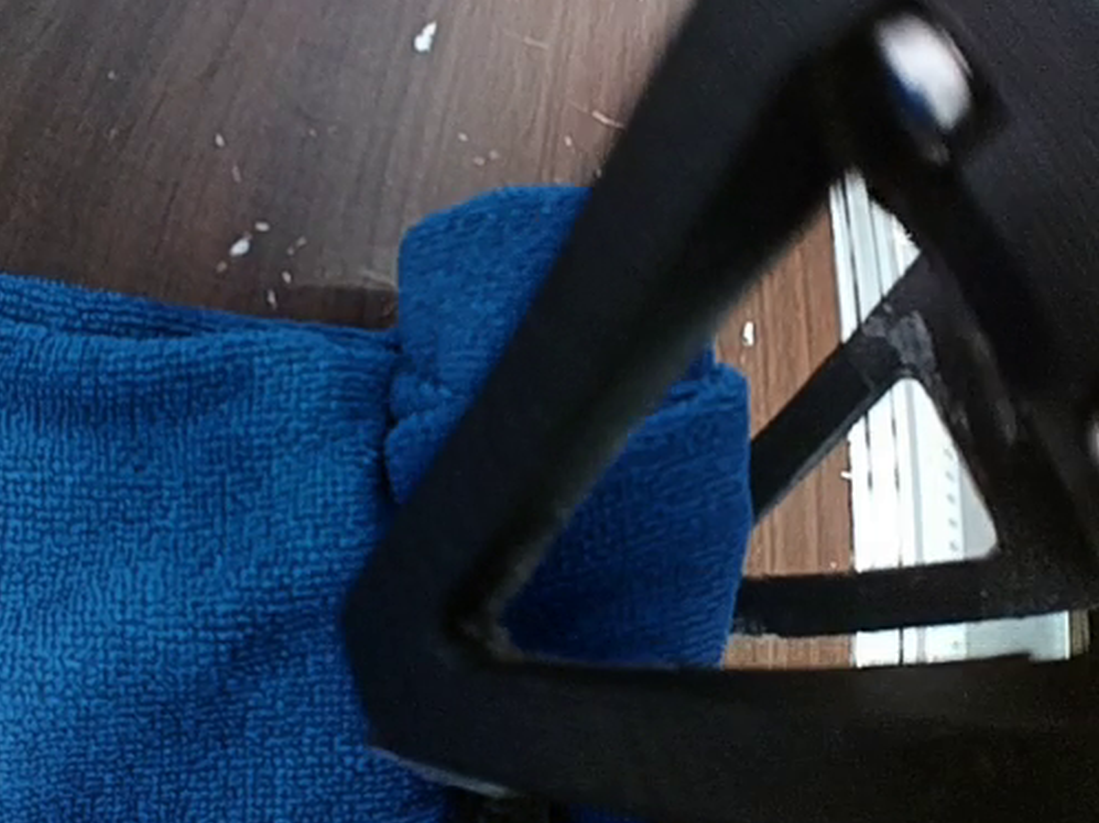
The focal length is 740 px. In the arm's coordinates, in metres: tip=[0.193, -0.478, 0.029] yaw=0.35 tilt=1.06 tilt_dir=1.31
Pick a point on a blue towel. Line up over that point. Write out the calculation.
Blue towel: at (131, 498)
Spot straight below the gripper: (485, 714)
Gap right in the picture ≈ -0.061 m
Gap up in the picture ≈ 0.025 m
Picture right, in the arm's axes = (cos(yaw), sin(yaw)) = (cos(0.35), sin(0.35)) = (0.939, 0.343)
Picture up, in the arm's axes = (-sin(yaw), cos(yaw)) = (-0.343, 0.939)
Move = gap right × picture right + gap up × picture up = -0.061 × (0.939, 0.343) + 0.025 × (-0.343, 0.939) = (-0.066, 0.003) m
New position = tip + move = (0.193, -0.478) + (-0.066, 0.003) = (0.127, -0.475) m
Distance to move = √((-0.066)² + 0.003²) = 0.066 m
Lined up to begin with (within 0.02 m)? 0.066 ≥ 0.02, so no
